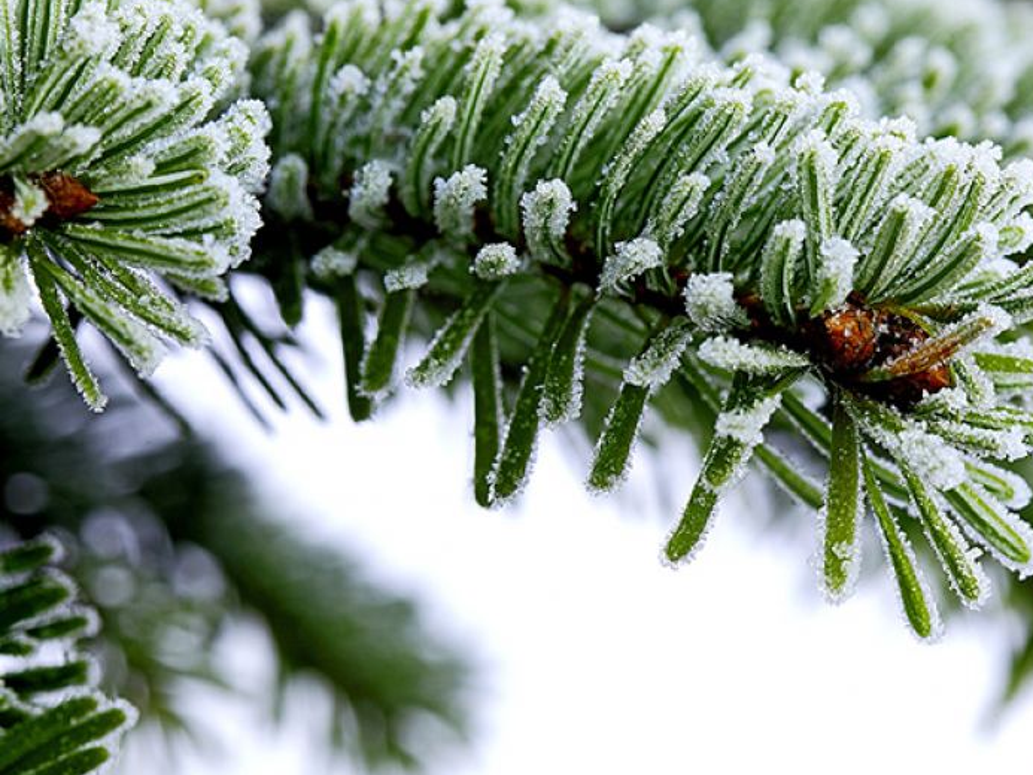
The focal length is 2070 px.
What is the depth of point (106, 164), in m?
0.191
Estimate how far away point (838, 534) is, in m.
0.193
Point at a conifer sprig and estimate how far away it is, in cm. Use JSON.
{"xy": [683, 248], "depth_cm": 20.5}
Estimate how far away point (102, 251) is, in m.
0.191
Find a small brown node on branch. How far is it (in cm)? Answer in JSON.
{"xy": [874, 350], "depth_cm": 19.6}
